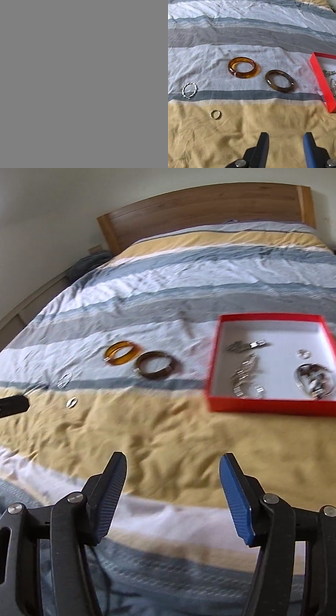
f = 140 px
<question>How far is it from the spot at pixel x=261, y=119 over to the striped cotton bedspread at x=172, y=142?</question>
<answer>0.187 m</answer>
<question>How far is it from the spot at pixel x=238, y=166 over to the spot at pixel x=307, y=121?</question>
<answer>0.253 m</answer>
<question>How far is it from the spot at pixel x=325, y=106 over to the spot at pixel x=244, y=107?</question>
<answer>0.204 m</answer>
